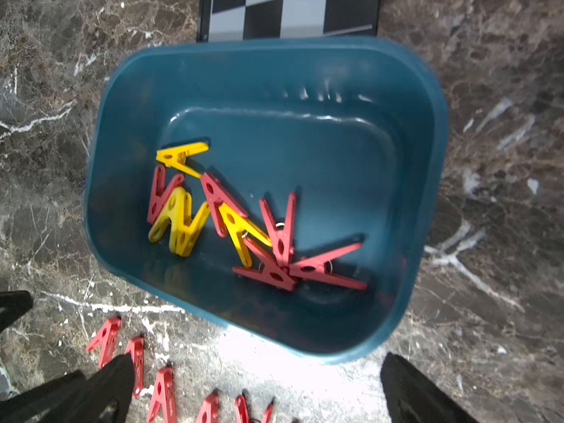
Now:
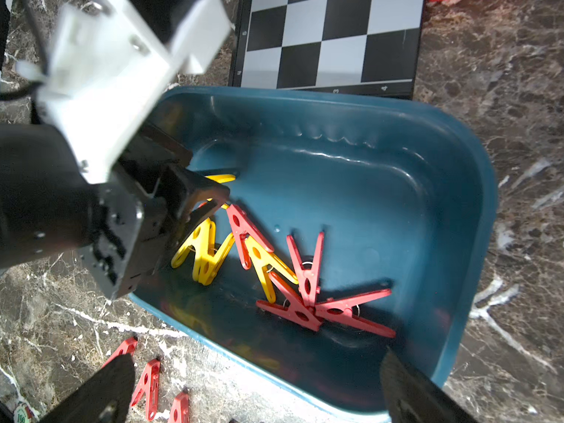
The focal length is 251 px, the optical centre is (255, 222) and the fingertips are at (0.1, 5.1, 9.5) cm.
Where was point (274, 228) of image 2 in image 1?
[248, 194]
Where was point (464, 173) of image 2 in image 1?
[420, 112]
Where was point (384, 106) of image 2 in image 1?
[342, 44]
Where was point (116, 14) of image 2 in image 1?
out of view
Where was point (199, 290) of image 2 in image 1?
[177, 261]
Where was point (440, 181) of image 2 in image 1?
[401, 126]
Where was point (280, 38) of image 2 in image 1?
out of view
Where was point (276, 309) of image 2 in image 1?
[251, 272]
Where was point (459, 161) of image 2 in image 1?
[415, 98]
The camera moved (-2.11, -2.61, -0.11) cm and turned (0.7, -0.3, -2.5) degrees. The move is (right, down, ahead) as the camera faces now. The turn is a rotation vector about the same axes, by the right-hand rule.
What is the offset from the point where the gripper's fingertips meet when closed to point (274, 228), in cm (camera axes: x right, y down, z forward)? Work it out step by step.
Same point in image 1: (248, 194)
Lens distortion: small, but non-square pixels can throw off triangulation
Depth by eye ~ 22.4 cm
Right of the camera = (x - centre x) * depth / focal length = (274 - 255) * 22.4 / 251 = 1.7 cm
Down from the camera = (y - centre y) * depth / focal length = (228 - 222) * 22.4 / 251 = 0.5 cm
Offset = (right, down, depth) - fingertips = (1.7, 0.5, 22.4) - (0.1, 5.1, 9.5) = (1.6, -4.6, 12.9) cm
Between the fingers? no
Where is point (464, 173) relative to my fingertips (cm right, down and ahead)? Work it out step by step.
Same point in image 1: (420, 112)
Lens distortion: small
Without the rotation = (420, 112) rotated by (-0.7, 0.3, 2.5) degrees = (426, 123)
Disparity in y = 123 - 173 = -50 px
Pixels from centre = 123 - 222 = -99 px
Depth = (focal length * move down - pixels from centre * move ahead) / disparity = (251 * (-2.61) - (-99) * (-0.11)) / (-50) = (-655.11 - 10.89) / (-50) = -666 / (-50) = 13.3 cm
Right of the camera ~ 11.1 cm
Down from the camera ~ -2.4 cm
Offset = (right, down, depth) - fingertips = (11.1, -2.4, 13.3) - (0.1, 5.1, 9.5) = (11.0, -7.5, 3.8) cm
Between the fingers? no
